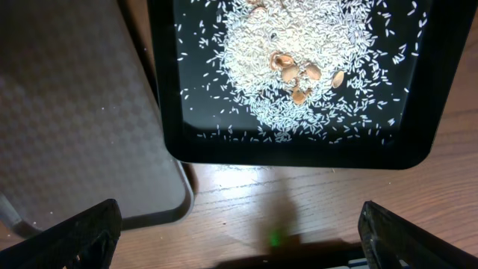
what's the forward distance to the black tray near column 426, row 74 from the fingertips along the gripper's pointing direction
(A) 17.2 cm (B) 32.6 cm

(A)

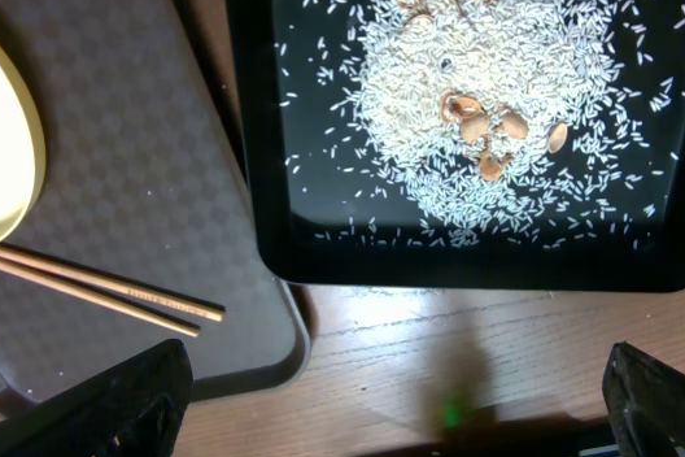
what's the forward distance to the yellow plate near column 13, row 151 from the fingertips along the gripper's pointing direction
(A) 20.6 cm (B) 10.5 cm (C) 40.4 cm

(A)

